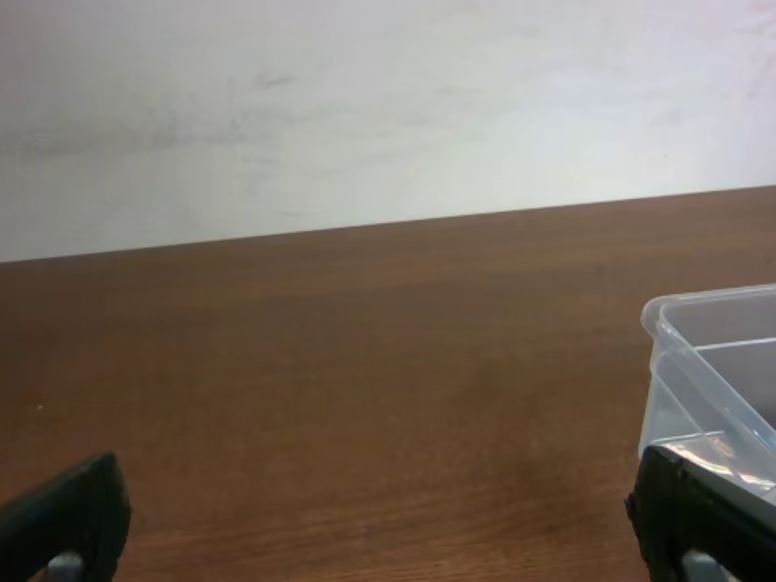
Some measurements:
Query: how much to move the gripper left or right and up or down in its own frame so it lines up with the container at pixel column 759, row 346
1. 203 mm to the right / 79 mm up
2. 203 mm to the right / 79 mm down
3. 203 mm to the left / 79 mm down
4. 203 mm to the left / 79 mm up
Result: 2.
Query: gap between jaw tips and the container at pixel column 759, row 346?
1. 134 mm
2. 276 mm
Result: 2.
